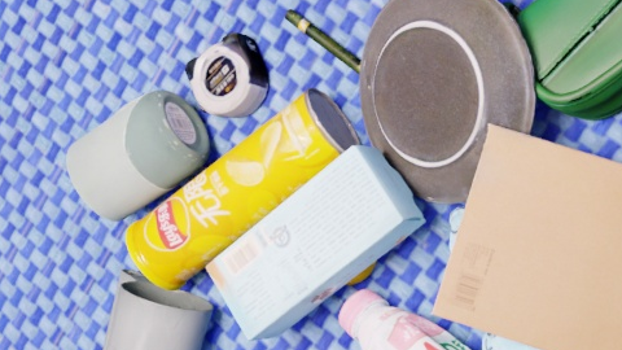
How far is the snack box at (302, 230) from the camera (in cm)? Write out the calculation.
Edge pixels: (230, 314), (401, 175)
True size parallel to the image plane ≈ 17.7 cm
Size in the image = √((401 − 230)² + (314 − 175)²) = 220 px
Focal length ≈ 1190 px
Depth = focal length × true size ÷ size in the image = 1190 × 17.7 ÷ 220 = 95.7 cm
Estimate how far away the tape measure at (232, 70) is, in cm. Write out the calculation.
Edge pixels: (231, 32), (230, 118)
True size parallel to the image plane ≈ 7.5 cm
Size in the image = √((231 − 230)² + (118 − 32)²) = 86 px
Depth = focal length × true size ÷ size in the image = 1190 × 7.5 ÷ 86 = 103.8 cm
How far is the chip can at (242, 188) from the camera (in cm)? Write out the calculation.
Edge pixels: (137, 271), (340, 110)
True size parallel to the image plane ≈ 22.1 cm
Size in the image = √((340 − 137)² + (271 − 110)²) = 259 px
Depth = focal length × true size ÷ size in the image = 1190 × 22.1 ÷ 259 = 101.5 cm
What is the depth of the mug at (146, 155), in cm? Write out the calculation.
Edge pixels: (80, 198), (198, 113)
True size parallel to the image plane ≈ 13.1 cm
Size in the image = √((198 − 80)² + (198 − 113)²) = 145 px
Depth = focal length × true size ÷ size in the image = 1190 × 13.1 ÷ 145 = 107.5 cm
